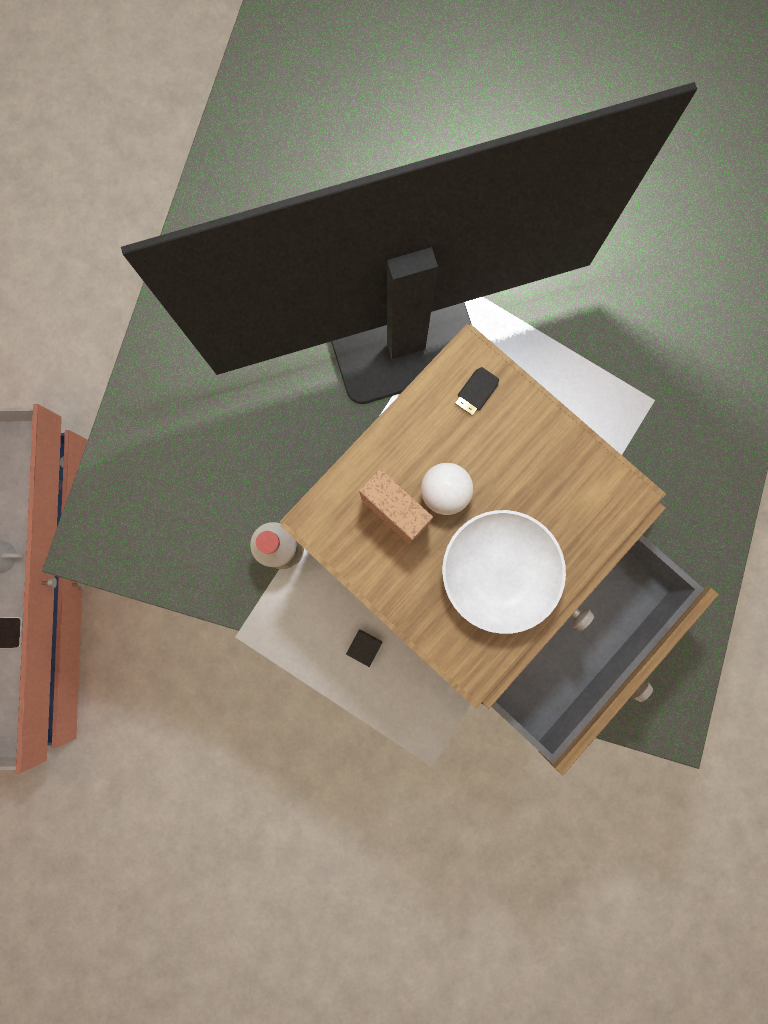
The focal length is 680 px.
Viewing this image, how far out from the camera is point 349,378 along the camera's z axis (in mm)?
1057

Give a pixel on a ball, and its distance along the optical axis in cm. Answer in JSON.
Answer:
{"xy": [447, 488], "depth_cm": 67.8}

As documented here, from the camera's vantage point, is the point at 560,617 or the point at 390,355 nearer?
the point at 560,617

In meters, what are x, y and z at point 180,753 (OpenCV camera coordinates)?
(-0.560, 0.664, 1.870)

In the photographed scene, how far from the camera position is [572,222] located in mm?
848

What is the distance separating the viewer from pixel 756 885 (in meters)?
1.820

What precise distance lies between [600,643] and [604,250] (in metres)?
0.626

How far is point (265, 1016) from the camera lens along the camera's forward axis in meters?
1.788

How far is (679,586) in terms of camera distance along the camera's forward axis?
2.881 ft

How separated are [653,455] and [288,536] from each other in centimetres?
57.3

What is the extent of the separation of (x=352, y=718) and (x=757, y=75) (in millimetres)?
1655

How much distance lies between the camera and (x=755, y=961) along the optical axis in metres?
1.797

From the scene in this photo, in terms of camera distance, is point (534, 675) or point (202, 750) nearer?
point (534, 675)

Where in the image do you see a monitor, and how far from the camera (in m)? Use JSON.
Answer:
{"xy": [396, 242], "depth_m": 0.765}

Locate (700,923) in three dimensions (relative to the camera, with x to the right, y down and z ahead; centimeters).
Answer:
(84.2, 109.5, 180.9)

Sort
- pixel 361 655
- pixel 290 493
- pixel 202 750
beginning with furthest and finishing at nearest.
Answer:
pixel 202 750, pixel 290 493, pixel 361 655

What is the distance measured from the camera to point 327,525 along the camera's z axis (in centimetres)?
72.8

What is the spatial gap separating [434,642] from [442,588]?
0.187ft

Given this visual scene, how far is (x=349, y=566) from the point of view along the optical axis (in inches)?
28.46
